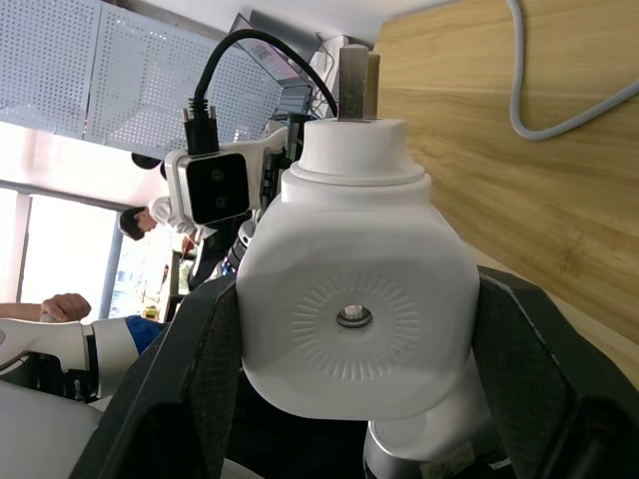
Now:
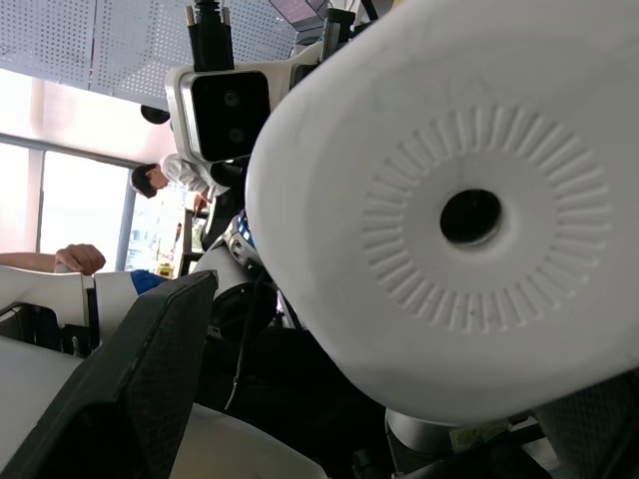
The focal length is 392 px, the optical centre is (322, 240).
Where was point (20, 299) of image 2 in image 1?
[28, 349]
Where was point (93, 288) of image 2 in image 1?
[92, 335]
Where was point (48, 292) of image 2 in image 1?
[52, 341]
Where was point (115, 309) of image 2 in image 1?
[113, 353]
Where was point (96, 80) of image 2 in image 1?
[90, 130]
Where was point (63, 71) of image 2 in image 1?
[58, 122]
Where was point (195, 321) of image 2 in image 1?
on the gripper
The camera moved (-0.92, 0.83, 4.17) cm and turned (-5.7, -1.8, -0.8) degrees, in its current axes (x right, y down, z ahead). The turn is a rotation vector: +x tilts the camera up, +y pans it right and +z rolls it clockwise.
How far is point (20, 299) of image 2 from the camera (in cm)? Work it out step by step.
Same point in image 1: (28, 349)
Lens distortion: too large to triangulate
Depth by eye ≈ 24.9 cm
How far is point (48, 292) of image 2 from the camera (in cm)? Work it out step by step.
Same point in image 1: (52, 341)
Lens distortion: small
Without the rotation = (52, 341) rotated by (5.7, 1.8, 0.8) degrees = (74, 295)
Disparity in x = 74 - 48 = 26 px
Pixels from centre = 74 - 322 = -248 px
Depth = (focal length · move right - pixels from centre · move ahead) / disparity = (392 · (-0.92) - (-248) · 4.17) / 26 = (-360.64 - (-1034.16)) / 26 = 673.52 / 26 = 25.9 cm
